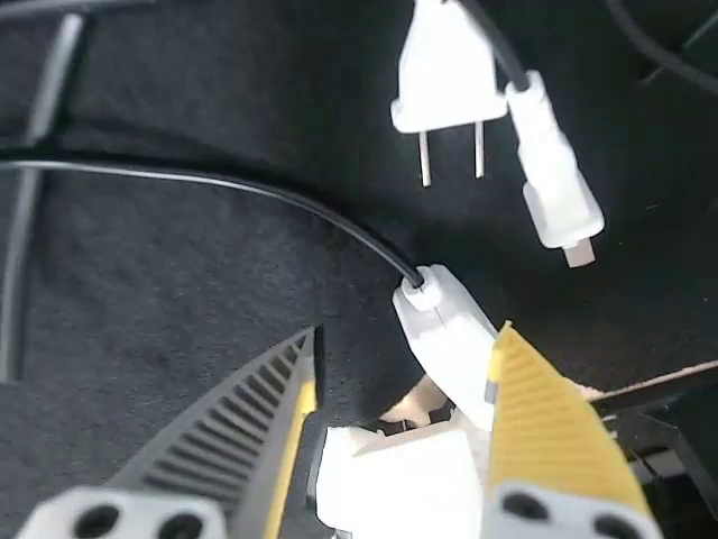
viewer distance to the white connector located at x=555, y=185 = 12.1 centimeters
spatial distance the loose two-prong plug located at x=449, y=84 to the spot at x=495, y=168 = 3.6 centimeters
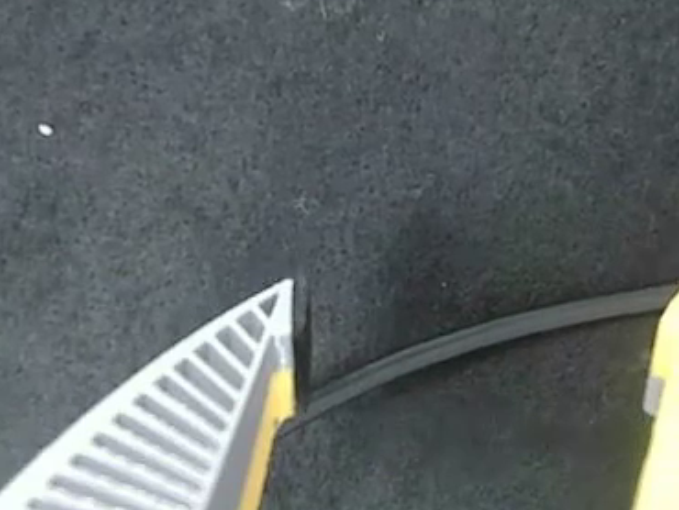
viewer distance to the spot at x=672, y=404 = 10.2 centimeters
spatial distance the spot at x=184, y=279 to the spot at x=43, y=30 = 5.3 centimeters
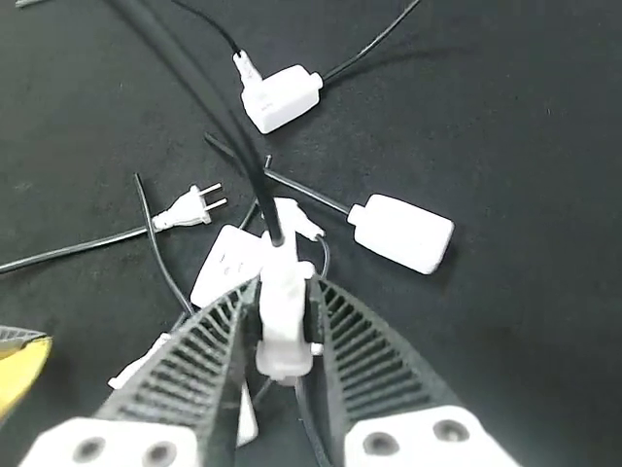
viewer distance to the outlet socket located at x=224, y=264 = 24.5 centimeters
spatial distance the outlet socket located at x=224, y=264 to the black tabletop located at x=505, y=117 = 20.3 centimeters
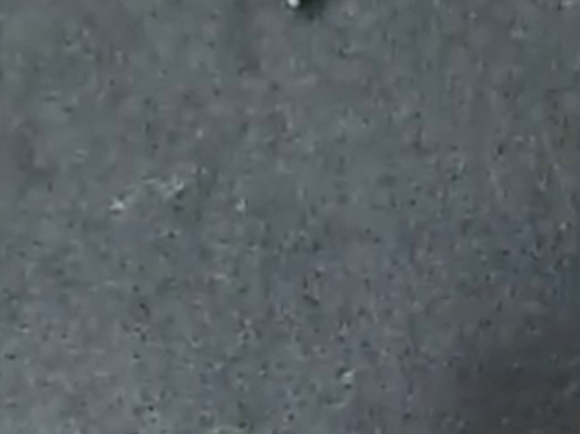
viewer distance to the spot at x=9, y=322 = 15.8 centimeters
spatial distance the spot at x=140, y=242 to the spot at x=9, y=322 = 2.3 centimeters
